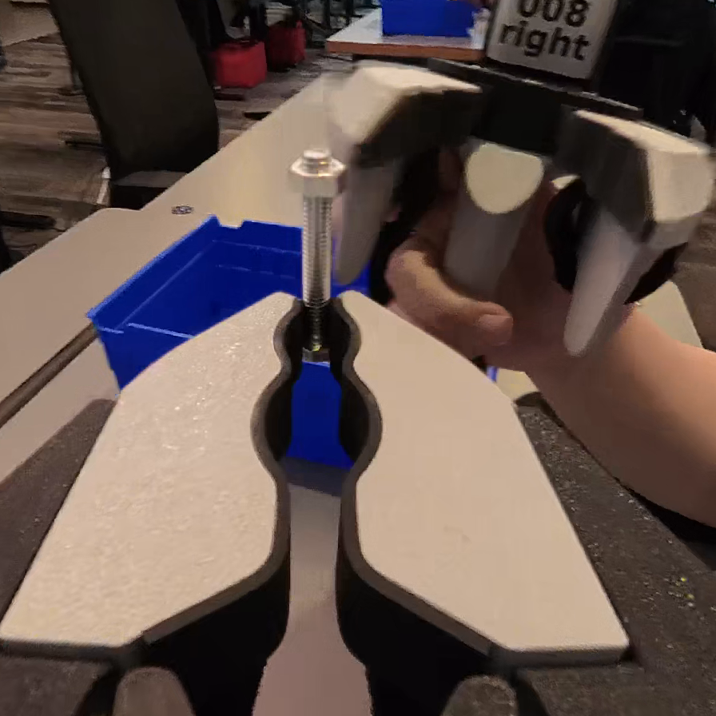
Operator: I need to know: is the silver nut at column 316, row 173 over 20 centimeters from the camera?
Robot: no
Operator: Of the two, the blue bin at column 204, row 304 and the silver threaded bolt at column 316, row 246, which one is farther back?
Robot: I'd go with the blue bin.
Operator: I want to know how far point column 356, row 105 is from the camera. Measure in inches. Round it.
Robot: 5 inches from the camera.
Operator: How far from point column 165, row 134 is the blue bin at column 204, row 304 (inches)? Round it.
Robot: It's about 40 inches.
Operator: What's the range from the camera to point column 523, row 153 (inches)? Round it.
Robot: The depth is 8 inches.
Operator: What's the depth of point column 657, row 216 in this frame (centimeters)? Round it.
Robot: Point column 657, row 216 sits about 12 centimeters away.
